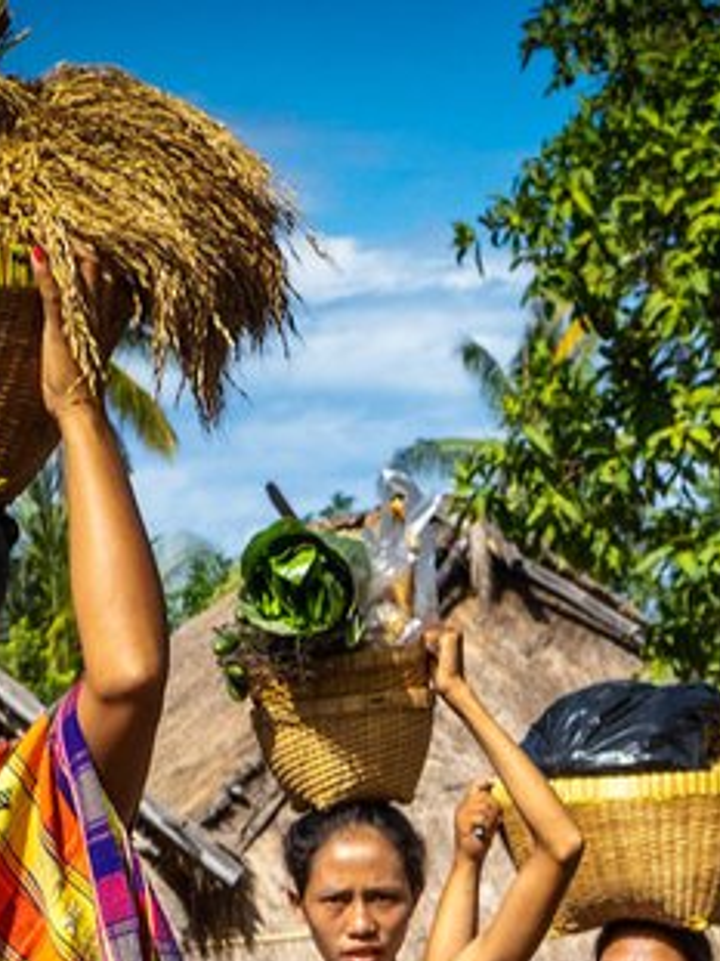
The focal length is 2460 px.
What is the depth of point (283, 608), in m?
4.625
